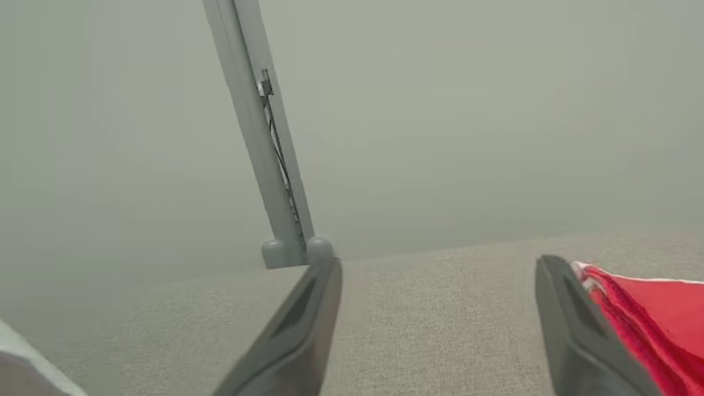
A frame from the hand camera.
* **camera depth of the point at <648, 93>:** 63 cm
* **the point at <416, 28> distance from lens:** 64 cm
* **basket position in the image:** Not in view
